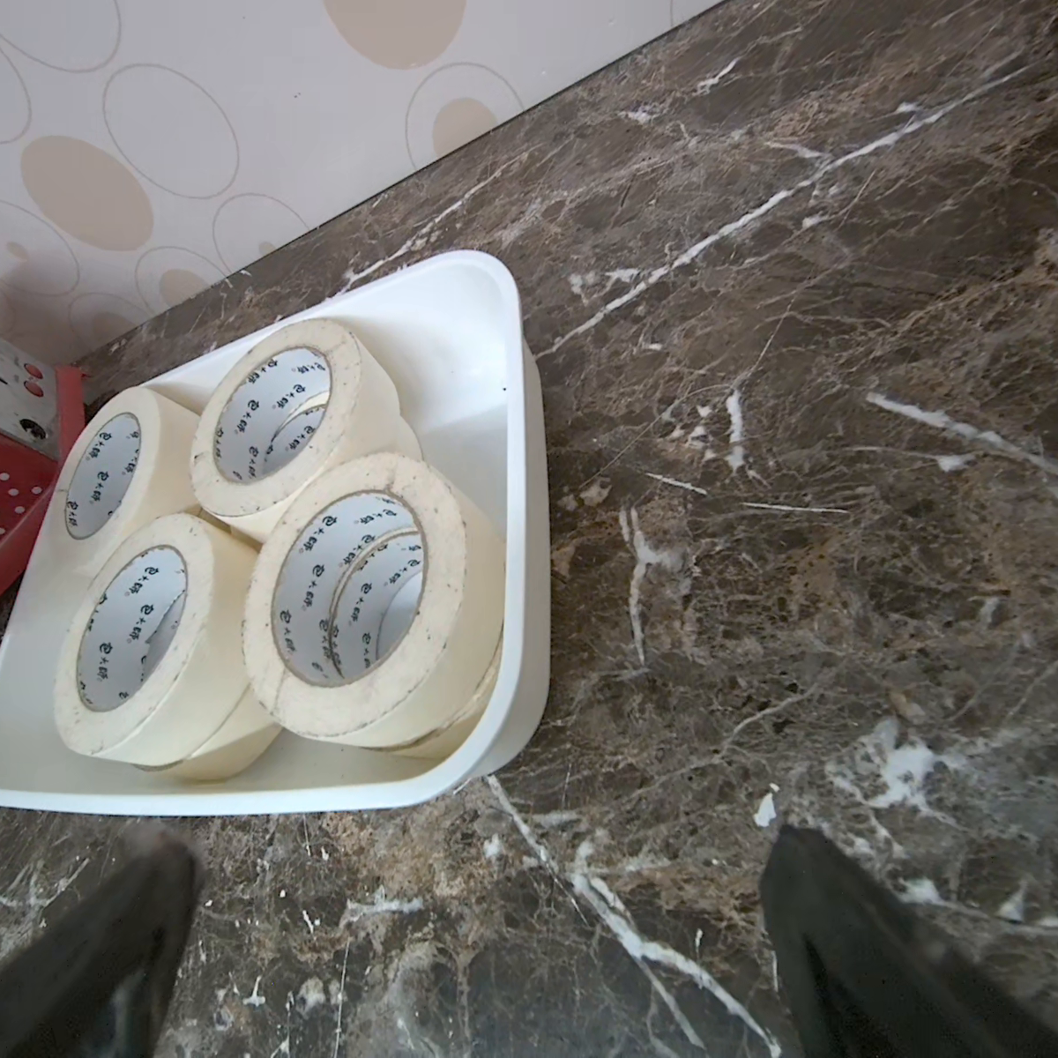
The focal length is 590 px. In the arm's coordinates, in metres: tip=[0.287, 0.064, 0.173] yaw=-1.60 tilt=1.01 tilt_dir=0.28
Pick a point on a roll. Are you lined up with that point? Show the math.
Roll: at (251, 457)
Spot straight below the gripper: (679, 860)
Error right in the picture ~ -0.201 m
Error up in the picture ~ 0.187 m
Picture right, in the arm's axes = (cos(yaw), sin(yaw)) = (cos(-1.60), sin(-1.60)) = (-0.029, -1.000)
Picture up, in the arm's axes = (-sin(yaw), cos(yaw)) = (1.000, -0.029)
Move = error right * picture right + error up * picture up = -0.201 * (-0.029, -1.000) + 0.187 * (1.000, -0.029) = (0.193, 0.196) m
Target = tip + move = (0.287, 0.064) + (0.193, 0.196) = (0.480, 0.260) m
Length of the move = sqrt(0.193**2 + 0.196**2) = 0.275 m
Lined up (within 0.02 m)? 0.275 >= 0.02, so no
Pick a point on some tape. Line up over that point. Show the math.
Tape: at (151, 681)
Spot straight below the gripper: (679, 860)
Error right in the picture ~ -0.213 m
Error up in the picture ~ 0.066 m
Picture right, in the arm's axes = (cos(yaw), sin(yaw)) = (cos(-1.60), sin(-1.60)) = (-0.029, -1.000)
Picture up, in the arm's axes = (-sin(yaw), cos(yaw)) = (1.000, -0.029)
Move = error right * picture right + error up * picture up = -0.213 * (-0.029, -1.000) + 0.066 * (1.000, -0.029) = (0.072, 0.211) m
Target = tip + move = (0.287, 0.064) + (0.072, 0.211) = (0.359, 0.275) m
Length of the move = sqrt(0.072**2 + 0.211**2) = 0.223 m
Lined up already (within 0.02 m)? 0.223 >= 0.02, so no
